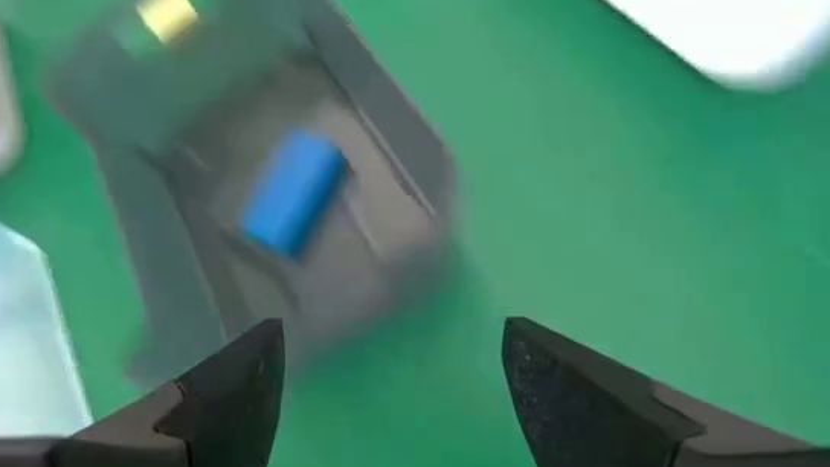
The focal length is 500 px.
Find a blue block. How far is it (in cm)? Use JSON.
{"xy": [293, 193], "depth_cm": 24.3}
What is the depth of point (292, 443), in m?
0.224
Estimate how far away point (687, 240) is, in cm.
20.1
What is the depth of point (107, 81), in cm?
25.9
